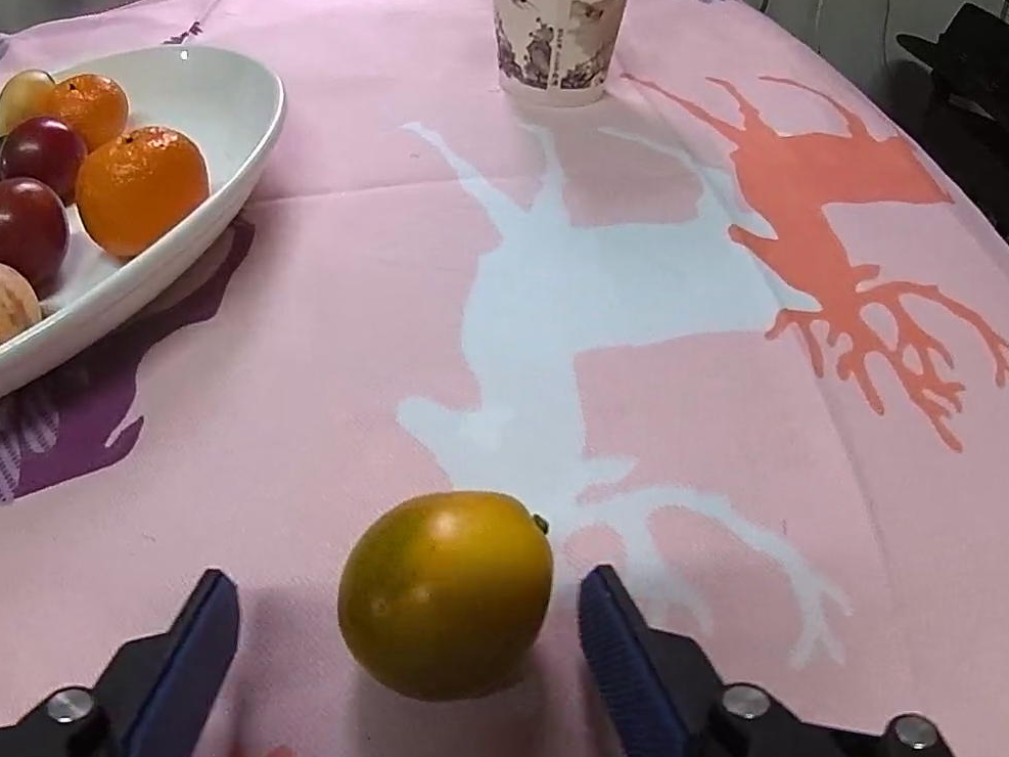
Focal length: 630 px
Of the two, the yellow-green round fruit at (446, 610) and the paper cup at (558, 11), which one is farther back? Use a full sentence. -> Of the yellow-green round fruit at (446, 610) and the paper cup at (558, 11), the one farther from the camera is the paper cup.
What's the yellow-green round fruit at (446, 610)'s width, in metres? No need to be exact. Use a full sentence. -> To grasp the yellow-green round fruit at (446, 610), the gripper must open about 0.04 metres.
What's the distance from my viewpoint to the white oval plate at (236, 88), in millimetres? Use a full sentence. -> The z-distance from the camera to the white oval plate at (236, 88) is 243 millimetres.
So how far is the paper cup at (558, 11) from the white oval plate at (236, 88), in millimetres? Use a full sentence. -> The estimated distance from the white oval plate at (236, 88) to the paper cup at (558, 11) is 143 millimetres.
